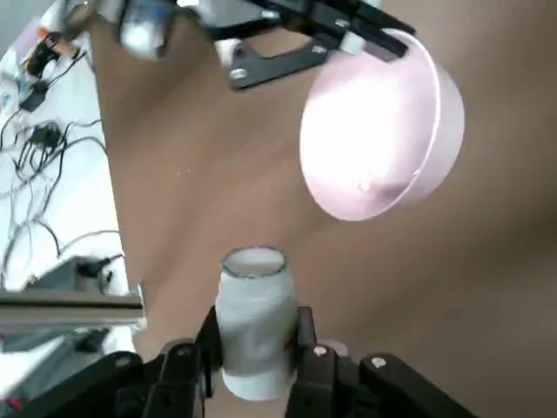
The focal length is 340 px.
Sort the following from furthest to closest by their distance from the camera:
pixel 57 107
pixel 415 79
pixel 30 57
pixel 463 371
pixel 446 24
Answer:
1. pixel 30 57
2. pixel 57 107
3. pixel 446 24
4. pixel 463 371
5. pixel 415 79

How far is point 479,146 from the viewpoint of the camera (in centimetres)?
37.1

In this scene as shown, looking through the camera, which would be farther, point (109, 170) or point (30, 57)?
point (30, 57)

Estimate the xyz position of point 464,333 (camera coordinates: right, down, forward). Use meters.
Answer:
(0.185, 0.120, 0.336)

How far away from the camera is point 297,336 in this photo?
12.8 cm

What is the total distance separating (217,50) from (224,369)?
63.8cm

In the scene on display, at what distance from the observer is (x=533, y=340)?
1.012 ft

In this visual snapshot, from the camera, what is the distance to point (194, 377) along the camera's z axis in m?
0.10

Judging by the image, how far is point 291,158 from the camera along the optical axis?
1.623 ft

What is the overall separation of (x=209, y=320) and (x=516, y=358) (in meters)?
0.32

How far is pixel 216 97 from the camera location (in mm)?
613

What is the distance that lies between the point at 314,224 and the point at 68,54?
0.96 metres

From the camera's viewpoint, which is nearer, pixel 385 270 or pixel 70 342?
pixel 385 270

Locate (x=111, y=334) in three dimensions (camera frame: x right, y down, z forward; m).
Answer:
(-0.301, 0.217, 0.599)

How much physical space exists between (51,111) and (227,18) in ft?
3.17

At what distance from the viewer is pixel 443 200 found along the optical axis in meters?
0.38

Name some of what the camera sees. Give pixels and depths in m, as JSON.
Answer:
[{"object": "vitamin box", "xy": [255, 322], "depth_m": 0.124}]

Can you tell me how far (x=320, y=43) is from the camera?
0.821ft
